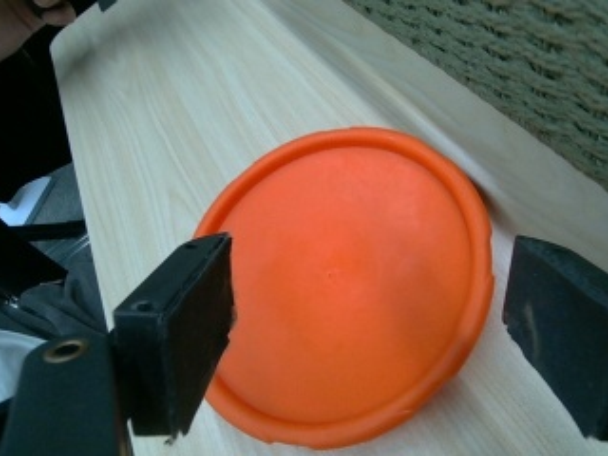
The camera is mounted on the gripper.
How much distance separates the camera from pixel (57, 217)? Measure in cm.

163.2 centimetres

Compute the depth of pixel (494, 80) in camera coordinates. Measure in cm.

18.8 centimetres

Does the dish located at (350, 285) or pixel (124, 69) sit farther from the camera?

pixel (124, 69)

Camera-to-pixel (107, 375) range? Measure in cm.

6.0 centimetres

